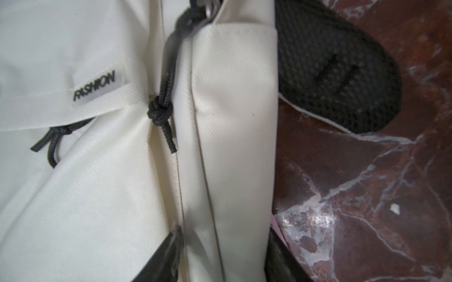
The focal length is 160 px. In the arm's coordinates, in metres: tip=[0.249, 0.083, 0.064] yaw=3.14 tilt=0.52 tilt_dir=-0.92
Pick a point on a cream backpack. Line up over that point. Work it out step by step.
Cream backpack: pixel (97, 195)
Spot straight below the gripper: (221, 232)
Gap right in the image ≈ -0.088 m
Gap up in the image ≈ 0.014 m
Image right, in the arm's axes = (cos(yaw), sin(yaw)) = (cos(3.14), sin(3.14)) = (-1.000, 0.002)
Image up, in the arm's axes = (-sin(yaw), cos(yaw)) = (-0.002, -1.000)
Move = gap right * image right + gap up * image up = -0.088 * (-1.000, 0.002) + 0.014 * (-0.002, -1.000) = (0.088, -0.014) m
Goal = tip + move = (0.249, 0.083) + (0.088, -0.014) = (0.337, 0.069) m
Distance to move = sqrt(0.088^2 + (-0.014)^2) = 0.089 m
Lined up to begin with (within 0.02 m)? 0.089 >= 0.02, so no
